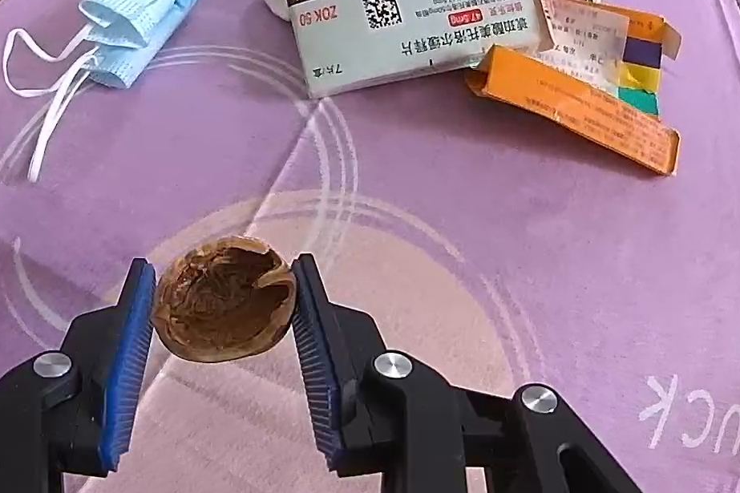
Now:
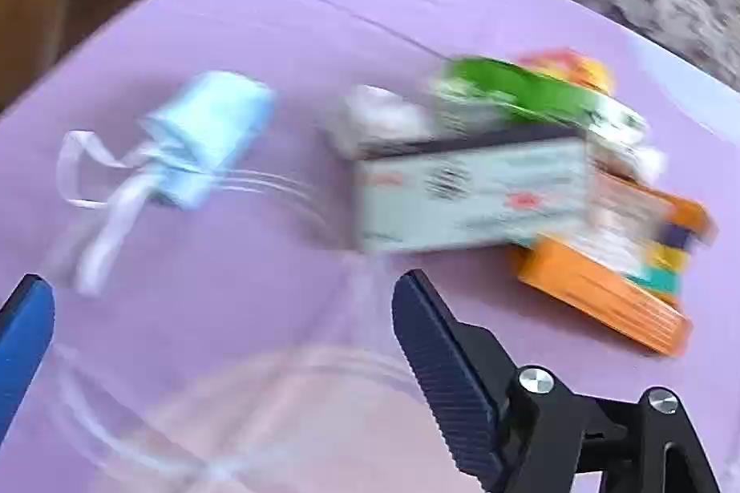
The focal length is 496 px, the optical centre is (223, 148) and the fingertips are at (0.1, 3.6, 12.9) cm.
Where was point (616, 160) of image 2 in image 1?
out of view
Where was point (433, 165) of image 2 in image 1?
out of view
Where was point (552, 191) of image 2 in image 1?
[496, 6]
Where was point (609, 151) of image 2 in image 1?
out of view
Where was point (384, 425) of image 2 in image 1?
[358, 264]
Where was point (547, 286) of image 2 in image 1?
[509, 95]
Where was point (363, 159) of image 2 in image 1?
[295, 4]
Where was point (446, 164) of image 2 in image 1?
out of view
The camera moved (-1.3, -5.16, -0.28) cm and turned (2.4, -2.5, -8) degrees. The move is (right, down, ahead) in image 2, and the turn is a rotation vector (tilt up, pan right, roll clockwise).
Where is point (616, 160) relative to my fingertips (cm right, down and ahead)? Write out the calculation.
Same point in image 1: out of view, so can't triangulate
Depth: about 17.0 cm
Right of the camera: about 17.6 cm
Down from the camera: about 0.6 cm
Offset = (right, down, depth) - fingertips = (17.6, 0.6, 17.0) - (0.1, 3.6, 12.9) = (17.5, -3.0, 4.1) cm
Is that point where the fingertips would close? no
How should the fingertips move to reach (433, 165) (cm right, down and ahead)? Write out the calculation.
Same point in image 1: out of view, so can't triangulate
Depth: about 18.8 cm
Right of the camera: about 8.5 cm
Down from the camera: about 0.7 cm
Offset = (right, down, depth) - fingertips = (8.5, 0.7, 18.8) - (0.1, 3.6, 12.9) = (8.4, -2.9, 5.9) cm
Is that point where the fingertips would close? no
